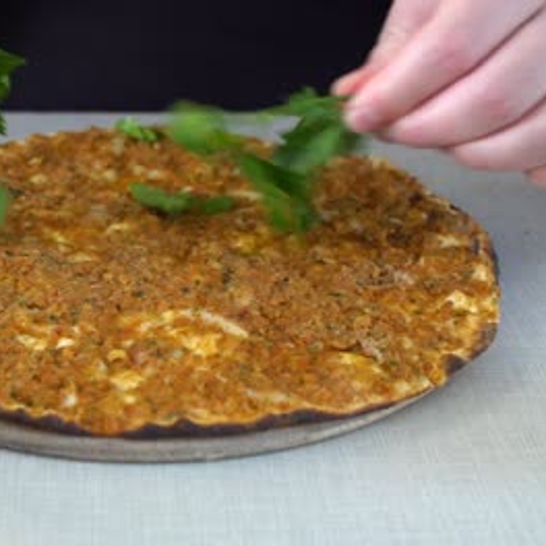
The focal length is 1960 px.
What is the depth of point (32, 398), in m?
0.618
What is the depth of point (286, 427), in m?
0.620
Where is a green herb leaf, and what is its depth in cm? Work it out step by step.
Position in the image: (286, 158)
Opposite edges: (170, 125), (350, 152)
Size in pixels = sqrt((350 - 170)^2 + (152 - 125)^2) = 182 px
Actual size ≈ 6.4 cm
Depth = focal length * actual size / size in pixels = 1960 * 6.4 / 182 = 68.9 cm
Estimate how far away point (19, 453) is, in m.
0.623
